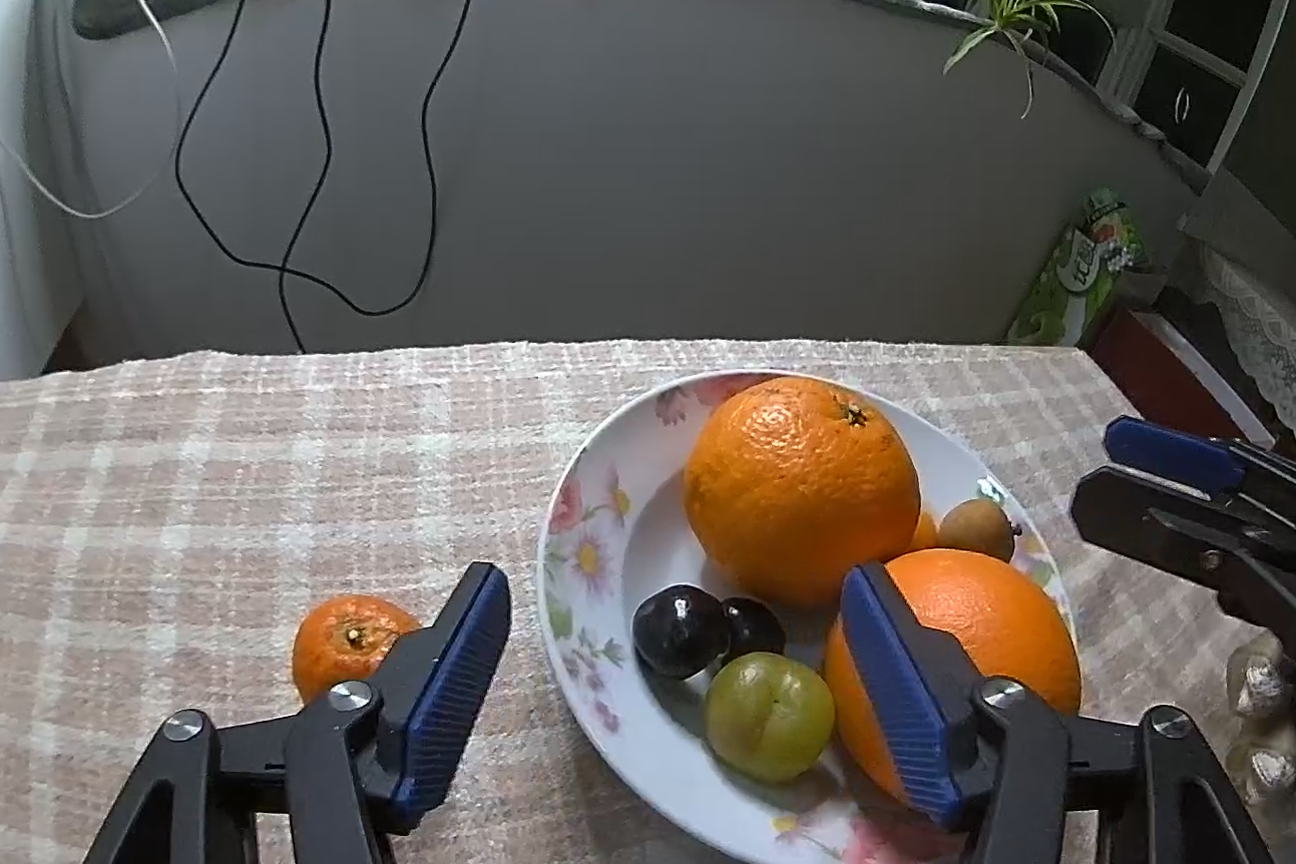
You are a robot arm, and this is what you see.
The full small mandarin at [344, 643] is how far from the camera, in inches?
Somewhere near 4.9 in.
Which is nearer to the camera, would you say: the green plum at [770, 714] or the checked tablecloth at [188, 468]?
The green plum.
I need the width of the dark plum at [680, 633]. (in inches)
1.0 in, roughly.
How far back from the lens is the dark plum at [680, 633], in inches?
Approximately 5.9 in.
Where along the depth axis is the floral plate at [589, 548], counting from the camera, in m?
The floral plate at [589, 548] sits about 0.168 m away.
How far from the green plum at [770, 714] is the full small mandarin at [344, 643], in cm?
The distance is about 10.3 cm.
